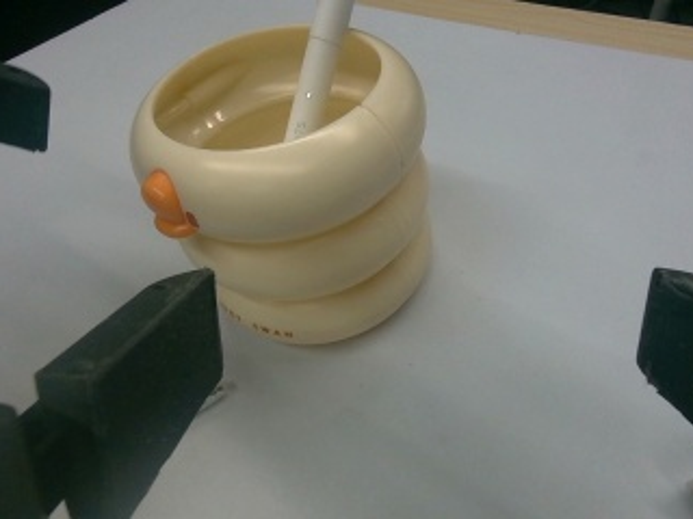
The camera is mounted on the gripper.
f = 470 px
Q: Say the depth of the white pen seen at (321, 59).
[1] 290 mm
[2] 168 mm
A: [2]
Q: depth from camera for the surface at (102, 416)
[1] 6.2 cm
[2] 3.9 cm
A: [1]
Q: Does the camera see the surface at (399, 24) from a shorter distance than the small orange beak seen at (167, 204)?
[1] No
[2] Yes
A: [1]
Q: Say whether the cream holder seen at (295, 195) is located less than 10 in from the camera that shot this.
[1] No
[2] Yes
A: [2]
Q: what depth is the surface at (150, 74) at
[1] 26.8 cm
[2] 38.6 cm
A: [2]
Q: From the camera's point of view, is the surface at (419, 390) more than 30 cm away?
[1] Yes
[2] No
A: [2]
